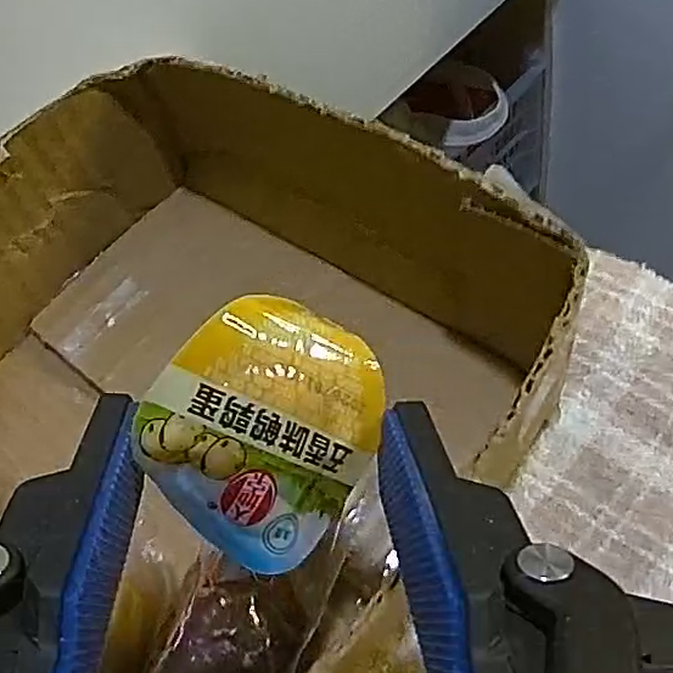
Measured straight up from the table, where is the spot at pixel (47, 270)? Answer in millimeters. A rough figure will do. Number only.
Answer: 15
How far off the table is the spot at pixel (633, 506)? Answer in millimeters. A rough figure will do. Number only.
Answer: 0
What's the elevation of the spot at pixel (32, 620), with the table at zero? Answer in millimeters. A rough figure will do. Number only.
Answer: 120
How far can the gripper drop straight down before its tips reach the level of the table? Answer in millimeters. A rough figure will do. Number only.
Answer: 74
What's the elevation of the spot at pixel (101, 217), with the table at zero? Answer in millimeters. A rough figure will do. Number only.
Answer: 16
